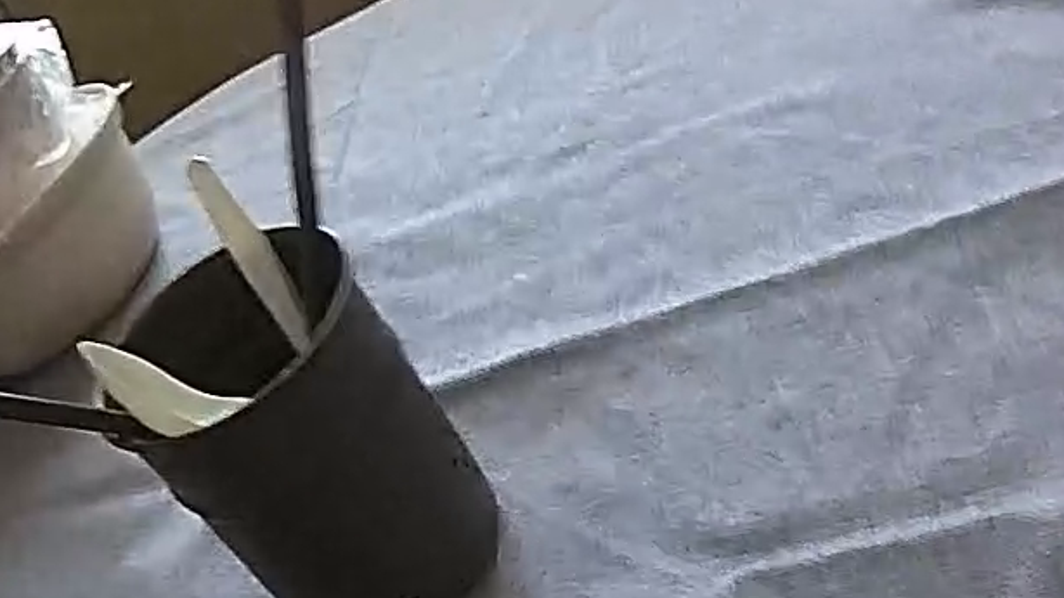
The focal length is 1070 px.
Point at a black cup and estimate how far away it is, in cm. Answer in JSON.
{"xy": [347, 493], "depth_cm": 27.3}
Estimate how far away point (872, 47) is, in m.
0.396
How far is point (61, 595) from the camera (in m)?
0.403
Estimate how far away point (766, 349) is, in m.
0.316
